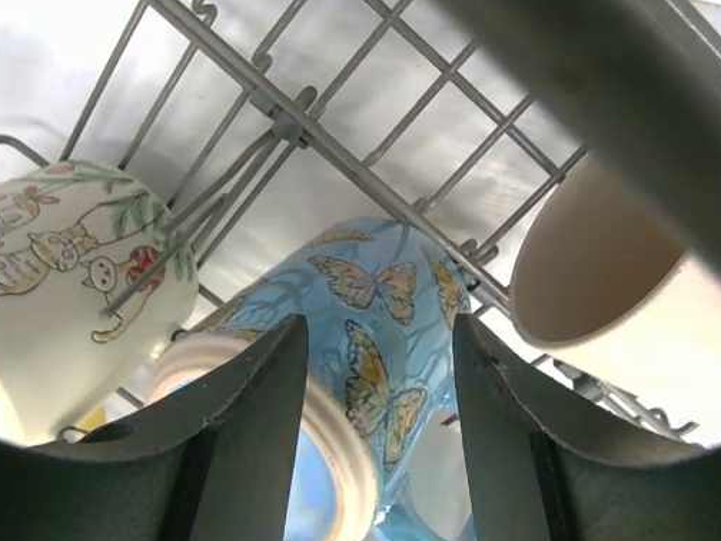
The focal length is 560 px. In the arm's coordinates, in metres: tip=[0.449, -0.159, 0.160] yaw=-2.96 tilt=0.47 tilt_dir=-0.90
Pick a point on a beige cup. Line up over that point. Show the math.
Beige cup: at (700, 367)
Going straight down, the gripper lands at: (448, 165)
Gap right in the picture: about 0.088 m
Gap up in the picture: about -0.014 m
Picture right, in the arm's axes = (cos(yaw), sin(yaw)) = (cos(-2.96), sin(-2.96)) = (-0.984, -0.181)
Picture up, in the arm's axes = (-sin(yaw), cos(yaw)) = (0.181, -0.984)
Move = gap right * picture right + gap up * picture up = 0.088 * (-0.984, -0.181) + (-0.014) * (0.181, -0.984) = (-0.089, -0.002) m
Goal = tip + move = (0.449, -0.159) + (-0.089, -0.002) = (0.360, -0.161) m
Length of the move = sqrt((-0.089)^2 + (-0.002)^2) = 0.089 m
Lined up before the move (within 0.02 m)? 0.089 >= 0.02, so no
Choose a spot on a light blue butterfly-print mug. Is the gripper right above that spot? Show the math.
Light blue butterfly-print mug: at (379, 292)
Going straight down, the gripper lands at: (448, 165)
Gap right in the picture: about -0.011 m
Gap up in the picture: about -0.021 m
Picture right, in the arm's axes = (cos(yaw), sin(yaw)) = (cos(-2.96), sin(-2.96)) = (-0.984, -0.181)
Picture up, in the arm's axes = (-sin(yaw), cos(yaw)) = (0.181, -0.984)
Move = gap right * picture right + gap up * picture up = -0.011 * (-0.984, -0.181) + (-0.021) * (0.181, -0.984) = (0.007, 0.023) m
Goal = tip + move = (0.449, -0.159) + (0.007, 0.023) = (0.456, -0.136) m
Length of the move = sqrt(0.007^2 + 0.023^2) = 0.024 m
Lined up (within 0.02 m)? 0.024 >= 0.02, so no
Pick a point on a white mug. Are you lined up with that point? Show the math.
White mug: at (39, 249)
Going straight down, the gripper lands at: (448, 165)
Gap right in the picture: about -0.143 m
Gap up in the picture: about -0.014 m
Picture right, in the arm's axes = (cos(yaw), sin(yaw)) = (cos(-2.96), sin(-2.96)) = (-0.984, -0.181)
Picture up, in the arm's axes = (-sin(yaw), cos(yaw)) = (0.181, -0.984)
Move = gap right * picture right + gap up * picture up = -0.143 * (-0.984, -0.181) + (-0.014) * (0.181, -0.984) = (0.138, 0.040) m
Goal = tip + move = (0.449, -0.159) + (0.138, 0.040) = (0.587, -0.119) m
Length of the move = sqrt(0.138^2 + 0.040^2) = 0.144 m
Lined up (within 0.02 m)? 0.144 >= 0.02, so no
